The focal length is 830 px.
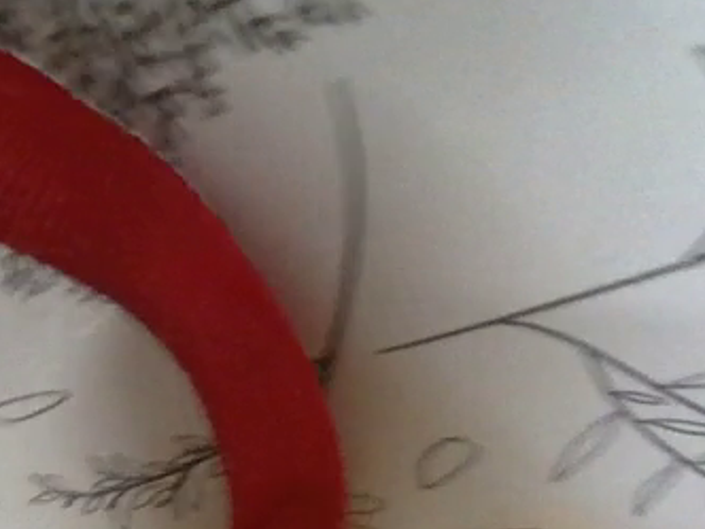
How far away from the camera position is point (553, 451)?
0.074 meters

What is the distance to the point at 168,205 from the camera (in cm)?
6.3

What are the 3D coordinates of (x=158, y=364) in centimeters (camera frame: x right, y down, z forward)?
(-1.7, 0.9, 7.1)

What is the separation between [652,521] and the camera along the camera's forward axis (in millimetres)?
77

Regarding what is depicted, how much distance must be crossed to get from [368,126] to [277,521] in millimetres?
40

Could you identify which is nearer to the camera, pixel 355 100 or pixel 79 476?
pixel 355 100

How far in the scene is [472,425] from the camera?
0.073 metres

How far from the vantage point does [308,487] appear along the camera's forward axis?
75 millimetres

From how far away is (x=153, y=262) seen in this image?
0.065m

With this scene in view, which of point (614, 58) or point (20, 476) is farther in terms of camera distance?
point (20, 476)

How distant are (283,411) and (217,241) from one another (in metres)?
0.017

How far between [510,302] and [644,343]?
0.011 m

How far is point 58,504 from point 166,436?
0.64 inches

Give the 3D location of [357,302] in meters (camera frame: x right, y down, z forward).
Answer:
(0.000, 0.003, 0.067)

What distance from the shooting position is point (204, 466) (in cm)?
7.7

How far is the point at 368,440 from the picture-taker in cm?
7.4

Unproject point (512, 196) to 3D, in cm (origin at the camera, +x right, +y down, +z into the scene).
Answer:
(1.1, -0.5, 6.2)

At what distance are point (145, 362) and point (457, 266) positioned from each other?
28mm

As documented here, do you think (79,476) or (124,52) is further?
(79,476)

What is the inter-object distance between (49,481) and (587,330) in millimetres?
53

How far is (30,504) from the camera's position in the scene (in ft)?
0.266
